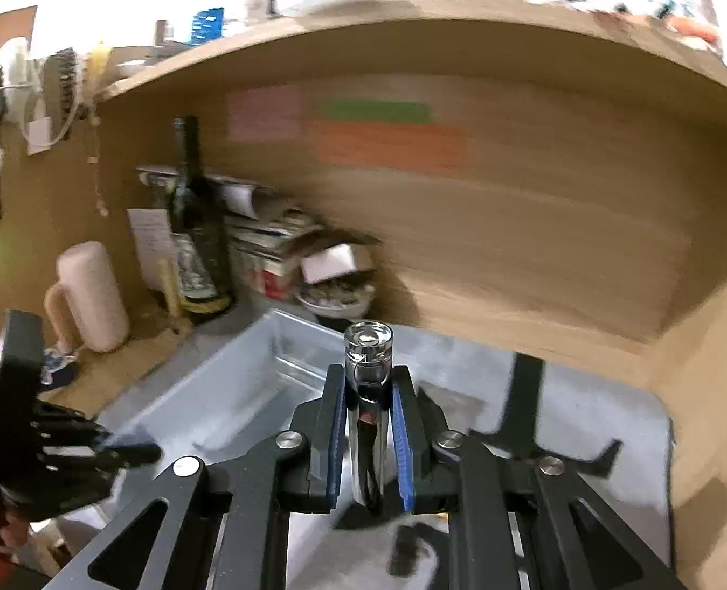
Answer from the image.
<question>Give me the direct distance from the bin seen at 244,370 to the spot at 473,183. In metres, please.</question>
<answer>Best guess: 0.338 metres.</answer>
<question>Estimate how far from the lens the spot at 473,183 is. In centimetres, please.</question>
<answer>Looks like 37.6 centimetres.</answer>
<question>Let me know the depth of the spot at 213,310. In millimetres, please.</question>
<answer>401 millimetres.</answer>
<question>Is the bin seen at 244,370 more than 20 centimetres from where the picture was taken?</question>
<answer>Yes.</answer>
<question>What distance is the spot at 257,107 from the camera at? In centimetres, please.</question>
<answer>Approximately 44.8 centimetres.</answer>
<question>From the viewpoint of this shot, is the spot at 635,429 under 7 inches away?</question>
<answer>No.</answer>
